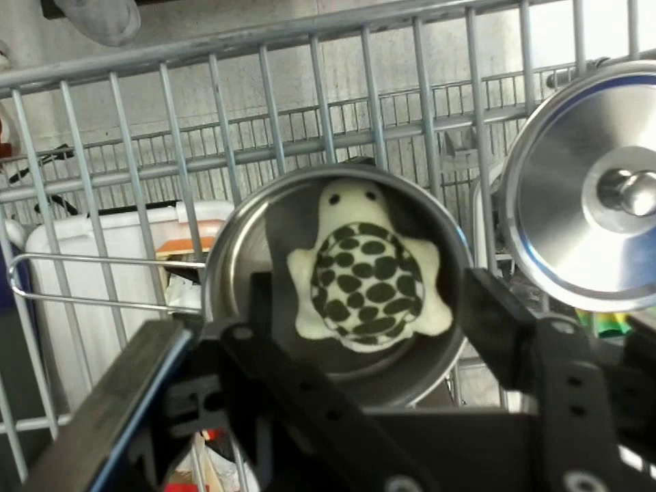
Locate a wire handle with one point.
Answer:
(15,275)

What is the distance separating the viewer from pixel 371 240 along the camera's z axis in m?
0.18

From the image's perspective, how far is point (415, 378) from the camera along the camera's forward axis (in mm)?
196

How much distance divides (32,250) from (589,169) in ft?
2.02

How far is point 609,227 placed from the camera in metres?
0.21

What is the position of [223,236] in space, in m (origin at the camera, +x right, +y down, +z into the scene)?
(-0.038, -0.003, 0.181)

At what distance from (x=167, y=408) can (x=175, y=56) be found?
0.14m

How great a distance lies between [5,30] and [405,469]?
1.04 m

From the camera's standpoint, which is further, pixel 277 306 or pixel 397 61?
pixel 397 61

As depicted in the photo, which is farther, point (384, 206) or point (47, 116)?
point (47, 116)

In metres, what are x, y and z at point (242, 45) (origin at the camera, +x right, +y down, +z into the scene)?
(-0.033, -0.079, 0.194)

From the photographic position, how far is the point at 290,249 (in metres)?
0.19

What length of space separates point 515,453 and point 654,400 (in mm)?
35

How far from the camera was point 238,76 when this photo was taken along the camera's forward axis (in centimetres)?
87.9

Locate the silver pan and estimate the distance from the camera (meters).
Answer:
(238, 256), 0.186 meters

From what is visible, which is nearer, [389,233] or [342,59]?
[389,233]

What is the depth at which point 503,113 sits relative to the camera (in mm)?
211

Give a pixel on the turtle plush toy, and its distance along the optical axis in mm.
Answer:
(367, 280), 183 mm

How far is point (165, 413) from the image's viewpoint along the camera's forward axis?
0.342 feet

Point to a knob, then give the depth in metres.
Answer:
[642, 195], 0.205 metres

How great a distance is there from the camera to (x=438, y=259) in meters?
0.18
